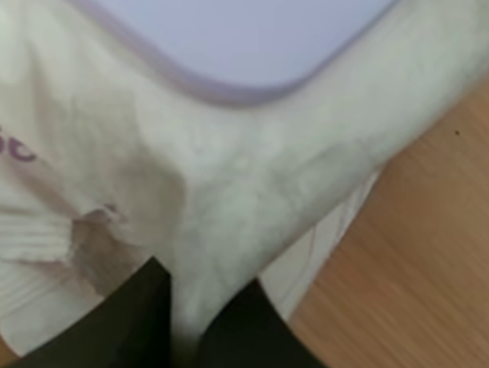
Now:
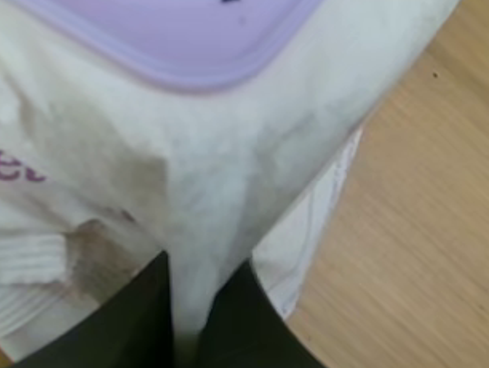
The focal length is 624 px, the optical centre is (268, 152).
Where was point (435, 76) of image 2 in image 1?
[457, 133]
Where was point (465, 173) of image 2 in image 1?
[485, 231]
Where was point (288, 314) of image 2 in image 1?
hidden
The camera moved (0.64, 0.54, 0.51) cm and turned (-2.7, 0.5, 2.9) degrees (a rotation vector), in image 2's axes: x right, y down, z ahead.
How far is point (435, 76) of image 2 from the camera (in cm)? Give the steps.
In image 1: (457, 133)
Lens distortion: small
Corrected for the turn = (457, 133) rotated by (2.7, -0.5, -2.9) degrees = (450, 94)
Disparity in y = 94 - 76 = 18 px
Pixels from centre = 94 - 152 = -58 px
Depth = (focal length · move down - pixels from centre · move ahead) / disparity = (624 · 0.54 - (-58) · 0.51) / 18 = (336.96 - (-29.58)) / 18 = 366.54 / 18 = 20.4 cm
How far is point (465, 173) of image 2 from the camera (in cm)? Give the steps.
In image 1: (485, 231)
Lens distortion: small
Corrected for the turn = (485, 231) rotated by (2.7, -0.5, -2.9) degrees = (481, 190)
Disparity in y = 190 - 173 = 17 px
Pixels from centre = 190 - 152 = 38 px
Depth = (focal length · move down - pixels from centre · move ahead) / disparity = (624 · 0.54 - 38 · 0.51) / 17 = (336.96 - 19.38) / 17 = 317.58 / 17 = 18.7 cm
